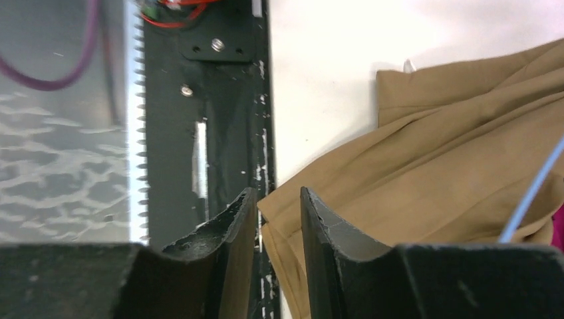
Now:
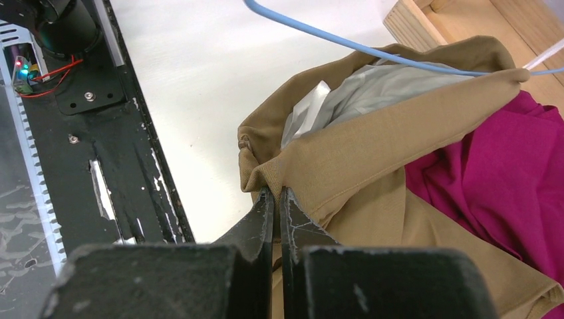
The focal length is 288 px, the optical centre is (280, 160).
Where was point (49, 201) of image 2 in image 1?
[144, 153]
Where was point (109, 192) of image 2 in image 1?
[207, 165]
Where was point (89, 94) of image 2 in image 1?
[217, 42]
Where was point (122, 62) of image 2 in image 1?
[259, 13]
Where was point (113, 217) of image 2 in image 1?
[204, 196]
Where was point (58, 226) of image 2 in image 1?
[147, 186]
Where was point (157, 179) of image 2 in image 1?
[261, 167]
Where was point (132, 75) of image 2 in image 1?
[266, 32]
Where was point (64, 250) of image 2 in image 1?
[146, 214]
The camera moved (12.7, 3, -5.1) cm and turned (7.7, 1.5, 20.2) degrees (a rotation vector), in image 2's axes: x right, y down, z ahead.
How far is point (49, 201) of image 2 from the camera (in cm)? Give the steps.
Same point in image 1: (144, 153)
Lens distortion: small
Corrected for the turn = (144, 153) rotated by (-7.7, -1.5, -20.2) degrees = (145, 242)
Disparity in x = 145 - 49 = 96 px
Pixels from centre = 145 - 280 = -135 px
Depth = (focal length * move right - pixels from centre * move ahead) / disparity = (288 * 12.7 - (-135) * (-5.1)) / 96 = (3657.6 - 688.5) / 96 = 2969.1 / 96 = 30.9 cm
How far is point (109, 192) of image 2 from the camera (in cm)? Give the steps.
Same point in image 1: (207, 165)
Lens distortion: small
Corrected for the turn = (207, 165) rotated by (-7.7, -1.5, -20.2) degrees = (211, 230)
Disparity in x = 211 - 109 = 102 px
Pixels from centre = 211 - 280 = -69 px
Depth = (focal length * move right - pixels from centre * move ahead) / disparity = (288 * 12.7 - (-69) * (-5.1)) / 102 = (3657.6 - 351.9) / 102 = 3305.7 / 102 = 32.4 cm
